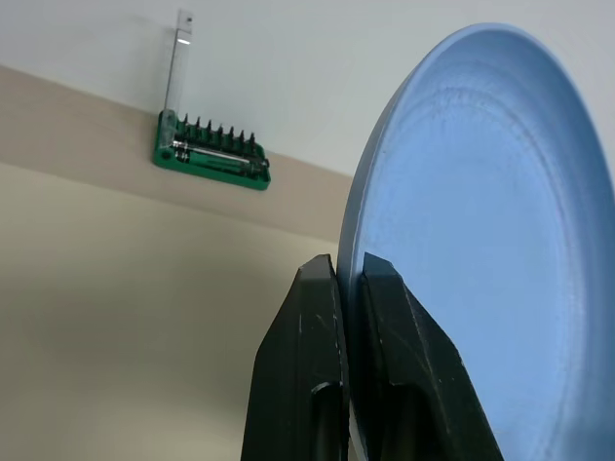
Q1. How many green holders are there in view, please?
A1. Just one.

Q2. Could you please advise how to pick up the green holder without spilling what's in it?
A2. Please grip the green base by its sides and keep it level, so that the bits stay in their slots.

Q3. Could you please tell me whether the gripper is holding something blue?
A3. Yes, the gripper is holding a light blue, rounded object.

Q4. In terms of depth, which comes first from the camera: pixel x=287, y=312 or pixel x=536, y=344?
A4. pixel x=287, y=312

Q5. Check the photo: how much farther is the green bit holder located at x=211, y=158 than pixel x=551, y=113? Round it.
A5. 32 cm

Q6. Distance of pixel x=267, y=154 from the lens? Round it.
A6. 61 cm

